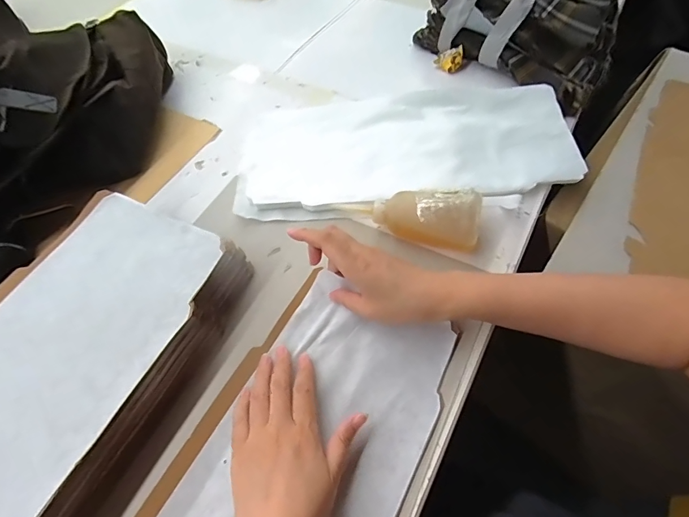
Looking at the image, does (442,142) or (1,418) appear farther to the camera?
(442,142)

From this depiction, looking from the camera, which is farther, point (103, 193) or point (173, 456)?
point (103, 193)

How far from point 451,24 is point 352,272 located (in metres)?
0.456

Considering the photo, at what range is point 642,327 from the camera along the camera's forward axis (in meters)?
0.315

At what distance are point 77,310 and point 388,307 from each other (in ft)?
0.960

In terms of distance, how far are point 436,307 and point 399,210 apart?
0.414 ft

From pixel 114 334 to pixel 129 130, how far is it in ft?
1.023

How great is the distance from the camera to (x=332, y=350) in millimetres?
399

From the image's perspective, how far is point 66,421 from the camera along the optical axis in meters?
0.327

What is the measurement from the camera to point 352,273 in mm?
368

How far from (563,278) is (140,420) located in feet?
1.316

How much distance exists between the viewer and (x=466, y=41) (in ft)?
1.958

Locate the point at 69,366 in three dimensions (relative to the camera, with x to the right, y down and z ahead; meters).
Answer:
(-0.242, 0.095, 0.345)

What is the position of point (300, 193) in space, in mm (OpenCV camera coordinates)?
(-55, -82, 495)

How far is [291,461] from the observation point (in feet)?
1.020

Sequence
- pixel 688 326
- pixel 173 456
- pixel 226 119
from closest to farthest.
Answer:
pixel 688 326 < pixel 173 456 < pixel 226 119

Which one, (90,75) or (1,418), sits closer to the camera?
(1,418)

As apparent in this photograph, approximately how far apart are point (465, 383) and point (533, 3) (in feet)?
1.751

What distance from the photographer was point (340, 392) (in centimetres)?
37.6

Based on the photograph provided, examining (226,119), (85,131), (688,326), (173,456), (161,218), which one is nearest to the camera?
(688,326)

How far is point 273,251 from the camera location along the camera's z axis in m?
0.469

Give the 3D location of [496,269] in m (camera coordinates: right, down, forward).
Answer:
(0.171, 0.012, 0.440)

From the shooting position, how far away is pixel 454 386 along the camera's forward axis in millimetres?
376
